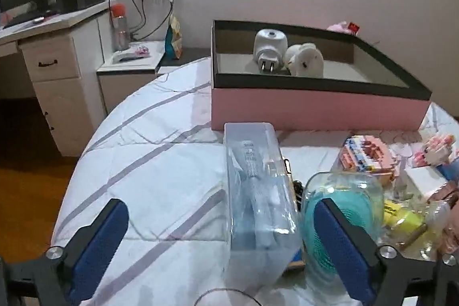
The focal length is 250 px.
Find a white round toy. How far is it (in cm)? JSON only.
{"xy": [304, 60], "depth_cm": 30.1}
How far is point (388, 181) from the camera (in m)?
0.180
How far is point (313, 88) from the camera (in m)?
0.218
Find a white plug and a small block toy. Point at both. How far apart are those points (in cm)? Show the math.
White plug: at (267, 49), depth ≈ 33.5 cm
Small block toy: at (364, 153), depth ≈ 19.2 cm
Offset in the image plane ≈ 15.0 cm
Depth offset = 33.5 - 19.2 = 14.3 cm
Total distance = √(offset in the image plane² + depth offset²) = √(15.0² + 14.3²) = 20.7 cm
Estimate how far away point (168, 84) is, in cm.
31.6
